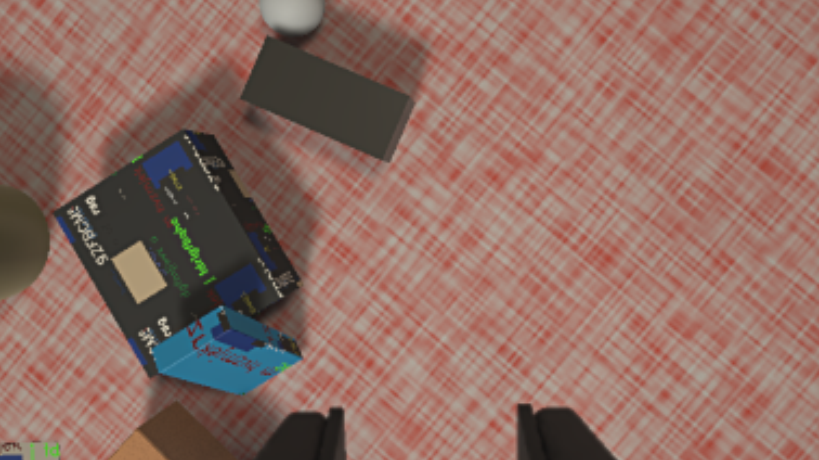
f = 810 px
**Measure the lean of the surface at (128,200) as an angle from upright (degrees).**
90°

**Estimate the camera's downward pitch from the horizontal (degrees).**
84°

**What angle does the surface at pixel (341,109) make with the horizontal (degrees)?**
0°

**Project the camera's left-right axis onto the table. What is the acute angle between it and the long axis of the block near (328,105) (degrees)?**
23°

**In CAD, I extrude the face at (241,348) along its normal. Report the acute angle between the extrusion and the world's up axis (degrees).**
66°

